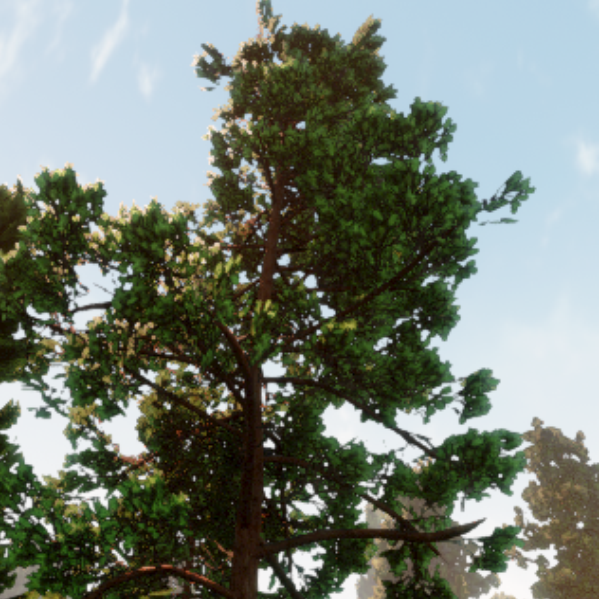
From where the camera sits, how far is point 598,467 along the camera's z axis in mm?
69126

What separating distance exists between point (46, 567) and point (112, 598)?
3.92m

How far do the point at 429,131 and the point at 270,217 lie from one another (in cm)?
737

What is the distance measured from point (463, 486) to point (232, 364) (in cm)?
1170

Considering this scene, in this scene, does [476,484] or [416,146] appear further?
[416,146]

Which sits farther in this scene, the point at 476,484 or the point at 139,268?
the point at 476,484

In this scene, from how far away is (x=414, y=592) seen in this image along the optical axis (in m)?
16.4

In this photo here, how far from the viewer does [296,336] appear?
17.1 m

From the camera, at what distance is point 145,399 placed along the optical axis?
26.2 m

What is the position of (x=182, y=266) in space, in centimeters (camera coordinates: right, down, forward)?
(-303, -80, 1569)

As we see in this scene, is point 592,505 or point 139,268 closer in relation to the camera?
point 139,268

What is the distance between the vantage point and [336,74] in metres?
24.7

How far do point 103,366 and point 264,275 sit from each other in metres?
7.54

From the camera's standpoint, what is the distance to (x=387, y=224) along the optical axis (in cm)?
1665

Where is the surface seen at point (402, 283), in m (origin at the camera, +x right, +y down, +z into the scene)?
(3.19, -0.34, 21.24)

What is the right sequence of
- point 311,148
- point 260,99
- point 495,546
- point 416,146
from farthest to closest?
point 260,99, point 311,148, point 416,146, point 495,546

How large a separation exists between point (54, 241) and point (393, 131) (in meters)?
9.99

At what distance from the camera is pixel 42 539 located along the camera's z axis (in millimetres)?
11445

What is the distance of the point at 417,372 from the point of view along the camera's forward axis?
1726 cm

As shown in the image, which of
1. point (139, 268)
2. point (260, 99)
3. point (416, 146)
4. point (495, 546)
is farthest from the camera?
point (260, 99)

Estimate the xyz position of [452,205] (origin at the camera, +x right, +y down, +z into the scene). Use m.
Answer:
(3.62, -2.14, 16.87)

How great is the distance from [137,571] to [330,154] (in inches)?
529

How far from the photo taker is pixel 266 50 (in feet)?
91.9
